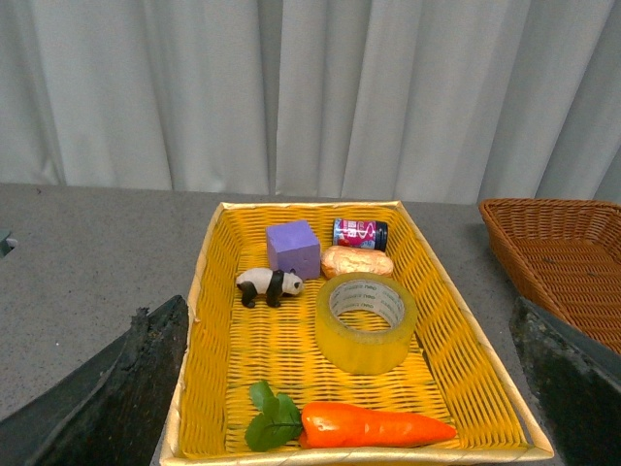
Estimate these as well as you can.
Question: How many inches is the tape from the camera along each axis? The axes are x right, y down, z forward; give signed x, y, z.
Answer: [1.9, 4.4, 15.1]

